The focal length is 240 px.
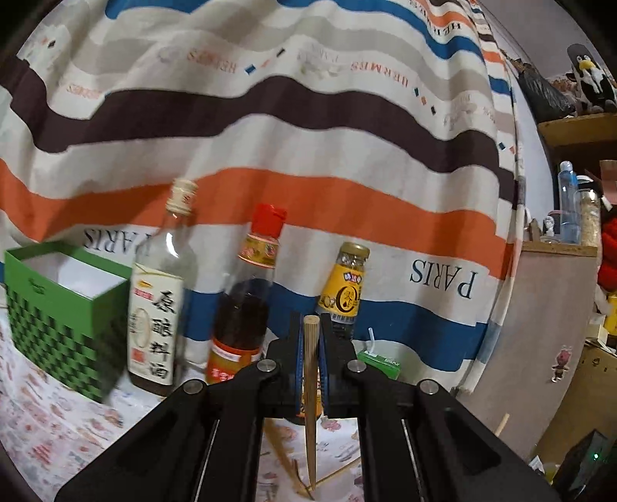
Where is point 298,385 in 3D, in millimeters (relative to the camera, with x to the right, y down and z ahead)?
(-3, 41, 69)

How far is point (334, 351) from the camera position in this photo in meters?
0.09

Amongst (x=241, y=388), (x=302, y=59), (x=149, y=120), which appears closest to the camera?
(x=241, y=388)

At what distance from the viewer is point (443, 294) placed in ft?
0.86

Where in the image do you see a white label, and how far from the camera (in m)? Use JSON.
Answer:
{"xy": [158, 297], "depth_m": 0.204}

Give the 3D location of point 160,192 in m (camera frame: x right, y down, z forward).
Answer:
(-0.195, -0.087, 0.265)

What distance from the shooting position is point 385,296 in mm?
316

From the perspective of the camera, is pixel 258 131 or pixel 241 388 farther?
pixel 258 131

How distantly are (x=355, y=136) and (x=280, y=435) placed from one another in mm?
373

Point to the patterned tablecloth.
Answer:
(58, 416)

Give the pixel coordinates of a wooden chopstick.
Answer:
(309,393)

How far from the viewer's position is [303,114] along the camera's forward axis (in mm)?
263

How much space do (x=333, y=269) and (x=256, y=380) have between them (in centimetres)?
20.9

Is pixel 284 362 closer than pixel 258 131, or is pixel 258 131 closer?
pixel 284 362

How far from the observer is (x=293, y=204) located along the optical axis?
0.28 meters

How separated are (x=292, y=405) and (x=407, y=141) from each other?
0.32 metres

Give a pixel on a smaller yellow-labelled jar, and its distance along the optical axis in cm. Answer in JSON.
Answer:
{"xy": [343, 290], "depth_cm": 25.5}

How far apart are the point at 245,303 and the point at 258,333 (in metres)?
0.04

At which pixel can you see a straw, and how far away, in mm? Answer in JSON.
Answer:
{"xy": [373, 340], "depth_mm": 309}

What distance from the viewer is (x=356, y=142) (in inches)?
9.86

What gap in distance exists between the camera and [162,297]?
0.20 m

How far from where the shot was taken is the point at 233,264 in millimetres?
251

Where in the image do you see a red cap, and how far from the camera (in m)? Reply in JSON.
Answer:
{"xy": [268, 221], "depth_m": 0.242}
